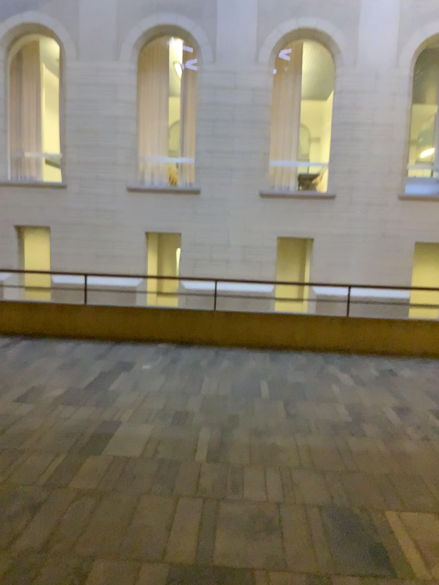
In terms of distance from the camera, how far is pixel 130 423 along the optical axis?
387 cm

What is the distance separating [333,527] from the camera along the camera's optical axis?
102 inches

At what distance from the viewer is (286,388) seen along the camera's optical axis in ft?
16.0

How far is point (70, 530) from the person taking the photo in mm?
2488

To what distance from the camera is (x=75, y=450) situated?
3.35 meters

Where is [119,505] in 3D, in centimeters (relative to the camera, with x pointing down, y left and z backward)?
(122, 56, -272)

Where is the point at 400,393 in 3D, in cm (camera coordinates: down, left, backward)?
(105, -179, -482)

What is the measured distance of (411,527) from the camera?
2633mm

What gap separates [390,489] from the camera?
303cm

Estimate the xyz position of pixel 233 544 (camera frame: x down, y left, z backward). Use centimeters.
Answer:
(128, -7, -243)

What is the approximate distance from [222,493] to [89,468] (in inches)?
34.2

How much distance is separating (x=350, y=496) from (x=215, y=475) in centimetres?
83

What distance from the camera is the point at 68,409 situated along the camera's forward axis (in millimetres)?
4090

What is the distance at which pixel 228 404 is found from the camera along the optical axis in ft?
14.4

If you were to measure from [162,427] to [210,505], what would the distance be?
112cm
